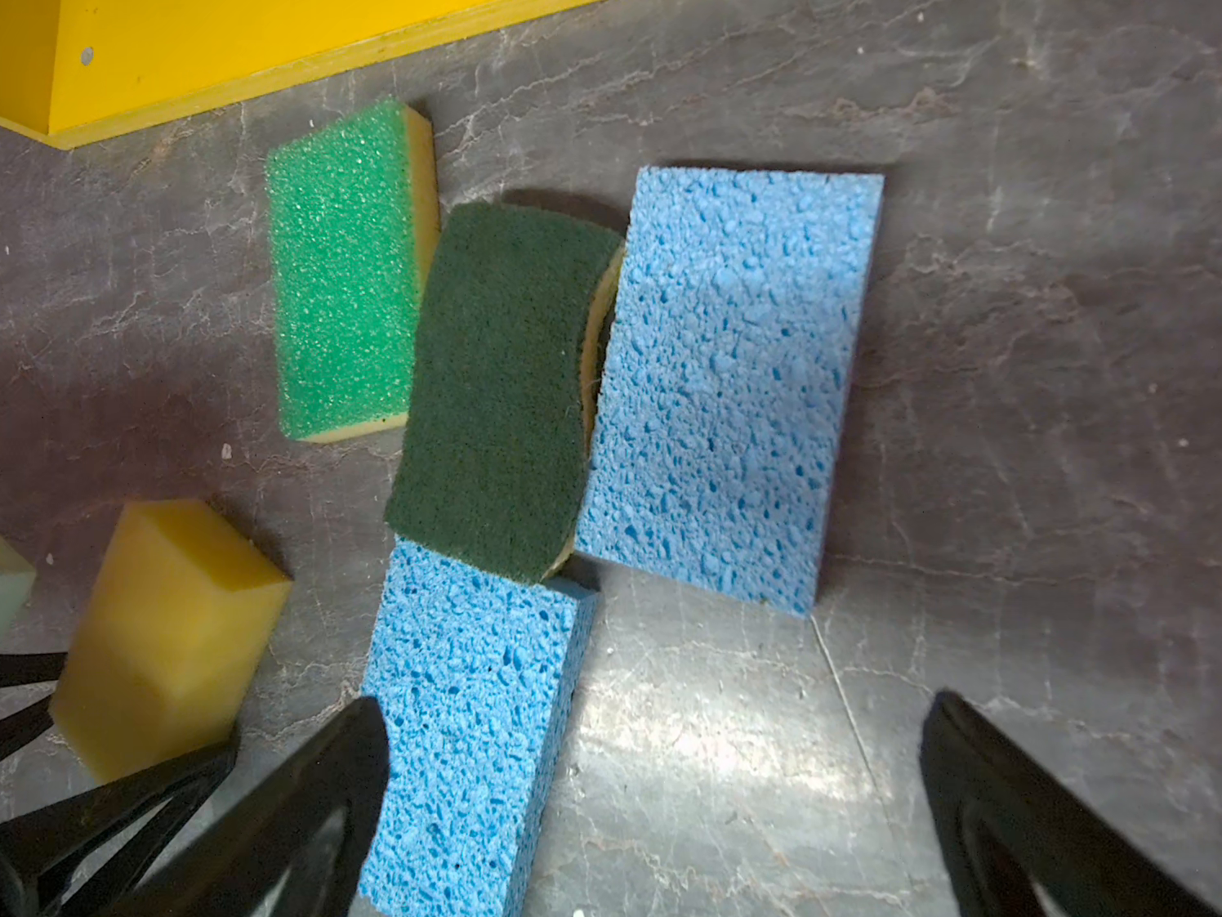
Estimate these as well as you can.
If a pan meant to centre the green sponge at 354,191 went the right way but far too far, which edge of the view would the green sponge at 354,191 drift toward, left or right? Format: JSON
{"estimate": "right"}
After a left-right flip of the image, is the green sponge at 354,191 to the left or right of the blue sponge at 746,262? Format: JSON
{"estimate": "right"}
